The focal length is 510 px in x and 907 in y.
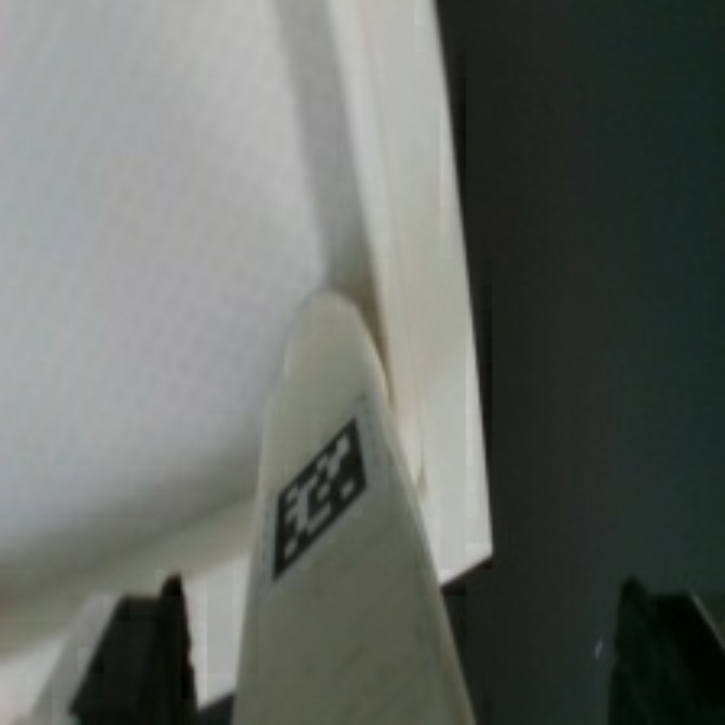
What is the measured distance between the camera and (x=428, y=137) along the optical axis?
6.13 inches

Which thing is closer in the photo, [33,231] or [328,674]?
[328,674]

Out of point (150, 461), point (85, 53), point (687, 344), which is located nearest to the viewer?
point (85, 53)

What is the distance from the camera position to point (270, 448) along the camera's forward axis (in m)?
0.126

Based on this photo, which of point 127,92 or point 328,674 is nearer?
point 328,674

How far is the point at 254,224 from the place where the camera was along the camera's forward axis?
17.6 centimetres

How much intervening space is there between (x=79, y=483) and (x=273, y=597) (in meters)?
0.124

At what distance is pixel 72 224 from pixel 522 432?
16.8 cm

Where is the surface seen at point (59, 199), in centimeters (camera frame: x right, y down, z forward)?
(-9.8, -2.8, 16.4)

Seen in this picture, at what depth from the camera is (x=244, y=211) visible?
0.572ft

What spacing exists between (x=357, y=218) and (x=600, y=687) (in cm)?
16.5

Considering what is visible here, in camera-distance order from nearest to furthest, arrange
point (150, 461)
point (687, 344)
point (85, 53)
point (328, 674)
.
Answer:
1. point (328, 674)
2. point (85, 53)
3. point (150, 461)
4. point (687, 344)

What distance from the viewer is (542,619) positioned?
22.2cm

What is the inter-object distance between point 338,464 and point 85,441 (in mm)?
119

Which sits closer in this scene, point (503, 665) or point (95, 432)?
point (95, 432)

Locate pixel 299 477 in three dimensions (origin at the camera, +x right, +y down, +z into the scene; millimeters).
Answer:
(-15, 15, 109)

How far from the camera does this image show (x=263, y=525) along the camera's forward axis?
0.348ft

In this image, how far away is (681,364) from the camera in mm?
213

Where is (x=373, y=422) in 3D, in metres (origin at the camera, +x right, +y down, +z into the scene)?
(0.001, 0.008, 0.105)

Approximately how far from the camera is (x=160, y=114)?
16.5 cm

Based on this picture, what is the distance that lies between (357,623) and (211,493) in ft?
0.417

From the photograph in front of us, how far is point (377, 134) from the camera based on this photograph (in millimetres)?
154

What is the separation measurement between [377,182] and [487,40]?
0.185 feet
